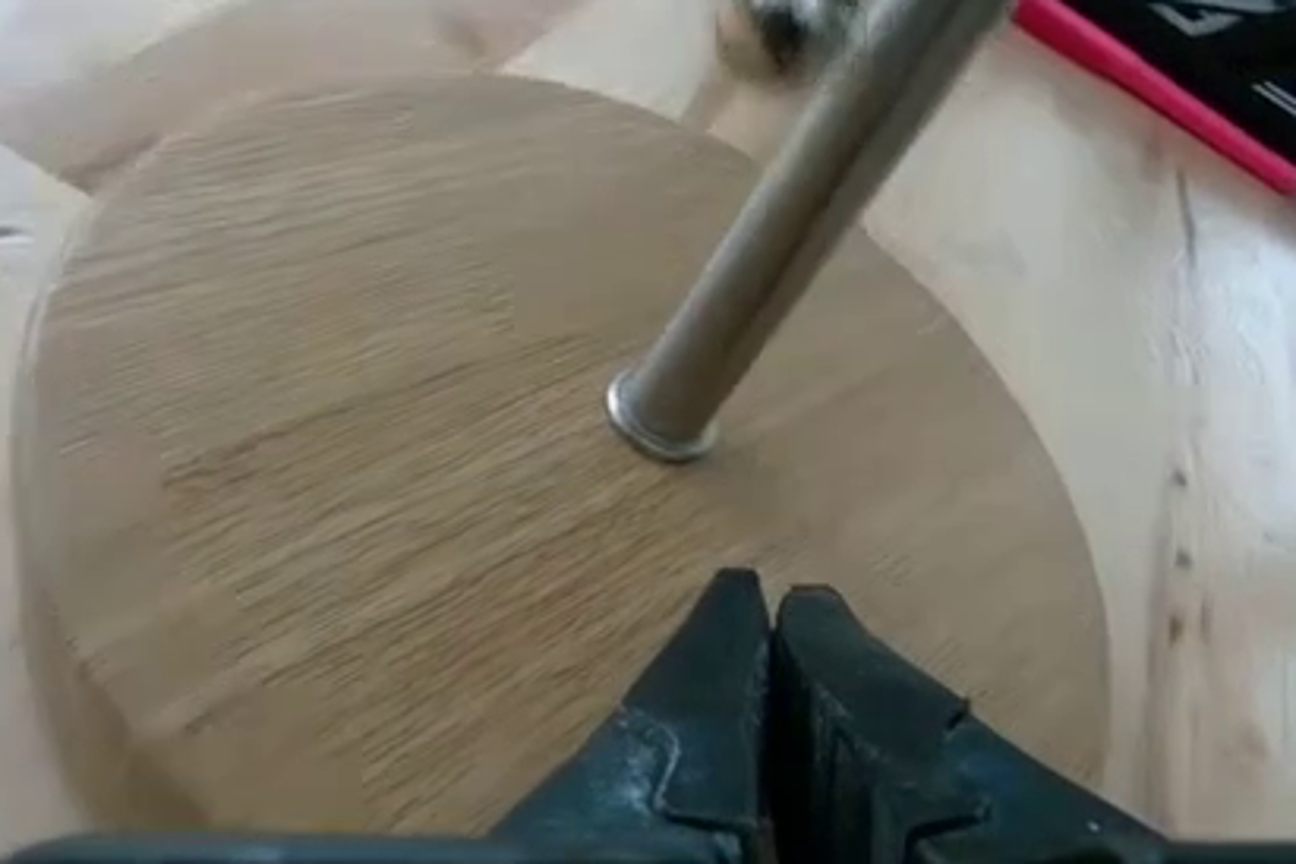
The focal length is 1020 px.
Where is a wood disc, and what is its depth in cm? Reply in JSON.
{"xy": [367, 562], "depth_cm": 10.1}
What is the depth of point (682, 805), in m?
0.061
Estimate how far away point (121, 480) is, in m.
0.096
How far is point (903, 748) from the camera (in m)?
0.068
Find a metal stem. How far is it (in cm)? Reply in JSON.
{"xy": [654, 395], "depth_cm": 11.9}
